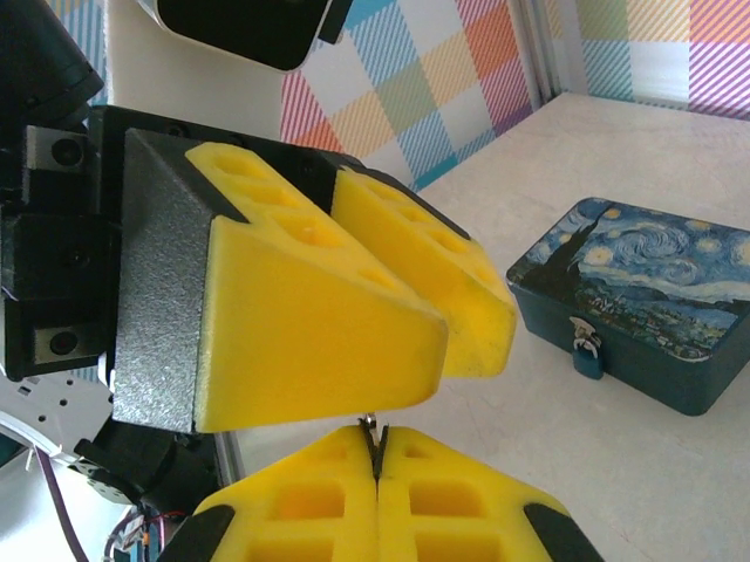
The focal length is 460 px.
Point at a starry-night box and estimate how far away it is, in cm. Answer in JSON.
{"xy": [636, 289], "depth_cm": 35.2}
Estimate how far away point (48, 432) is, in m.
0.370
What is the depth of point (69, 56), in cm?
15.5
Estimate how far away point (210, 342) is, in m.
0.068
